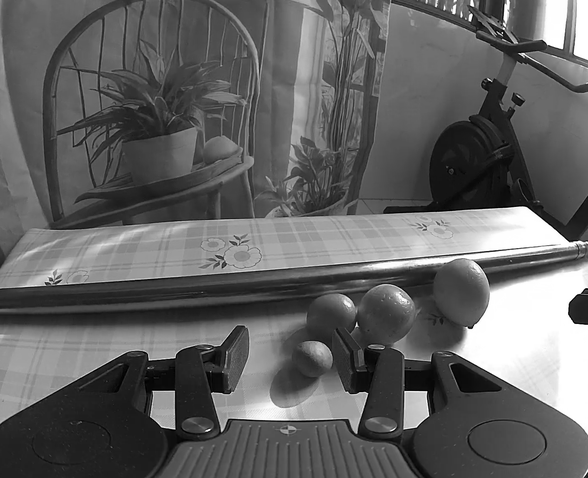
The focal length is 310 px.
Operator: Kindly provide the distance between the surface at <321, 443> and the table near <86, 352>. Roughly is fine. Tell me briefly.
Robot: About 228 mm, straight-line.
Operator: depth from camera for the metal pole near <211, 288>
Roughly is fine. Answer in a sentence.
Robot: I'd say 242 mm.
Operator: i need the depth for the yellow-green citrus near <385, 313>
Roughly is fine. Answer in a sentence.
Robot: It's about 217 mm away.
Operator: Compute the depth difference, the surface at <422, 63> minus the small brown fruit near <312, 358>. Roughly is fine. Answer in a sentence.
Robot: The surface at <422, 63> is 972 mm farther back.
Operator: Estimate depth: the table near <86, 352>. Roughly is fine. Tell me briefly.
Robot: About 196 mm from the camera.
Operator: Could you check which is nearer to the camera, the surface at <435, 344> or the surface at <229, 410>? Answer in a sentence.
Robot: The surface at <229, 410> is the nearer one.
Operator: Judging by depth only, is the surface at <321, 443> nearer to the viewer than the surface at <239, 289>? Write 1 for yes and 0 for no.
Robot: 1
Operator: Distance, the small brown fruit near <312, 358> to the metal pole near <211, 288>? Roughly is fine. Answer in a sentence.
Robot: They're about 99 mm apart.
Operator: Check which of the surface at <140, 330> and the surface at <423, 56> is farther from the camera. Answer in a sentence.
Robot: The surface at <423, 56>, it's more distant.
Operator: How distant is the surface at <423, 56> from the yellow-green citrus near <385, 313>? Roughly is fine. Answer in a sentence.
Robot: The distance is about 1393 mm.
